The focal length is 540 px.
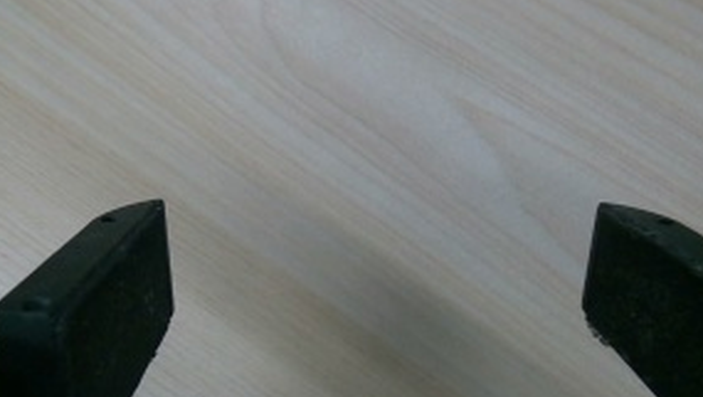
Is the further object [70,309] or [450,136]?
[450,136]

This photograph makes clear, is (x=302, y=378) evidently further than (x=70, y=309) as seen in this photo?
Yes

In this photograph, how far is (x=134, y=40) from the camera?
0.16 metres

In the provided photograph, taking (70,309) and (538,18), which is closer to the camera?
(70,309)

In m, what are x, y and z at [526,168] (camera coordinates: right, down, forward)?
(0.050, -0.008, 0.154)

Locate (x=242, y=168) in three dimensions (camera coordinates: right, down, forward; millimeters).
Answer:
(-31, -8, 153)

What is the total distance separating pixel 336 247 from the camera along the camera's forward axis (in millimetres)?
149

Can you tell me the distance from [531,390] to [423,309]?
0.116ft

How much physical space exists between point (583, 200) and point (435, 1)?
0.07m

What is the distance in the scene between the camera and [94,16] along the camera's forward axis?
6.30 inches

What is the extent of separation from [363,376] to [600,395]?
0.06 meters

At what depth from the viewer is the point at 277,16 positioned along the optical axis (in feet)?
0.53

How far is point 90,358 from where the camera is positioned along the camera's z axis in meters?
0.07

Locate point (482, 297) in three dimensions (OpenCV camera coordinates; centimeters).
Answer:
(3.6, 2.7, 14.8)

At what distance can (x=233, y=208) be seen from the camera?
15.0 cm

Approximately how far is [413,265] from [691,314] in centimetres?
8.0

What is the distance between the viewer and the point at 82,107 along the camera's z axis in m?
0.15

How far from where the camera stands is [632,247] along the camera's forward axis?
8.6cm

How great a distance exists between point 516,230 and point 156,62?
0.12 meters

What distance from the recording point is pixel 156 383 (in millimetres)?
142
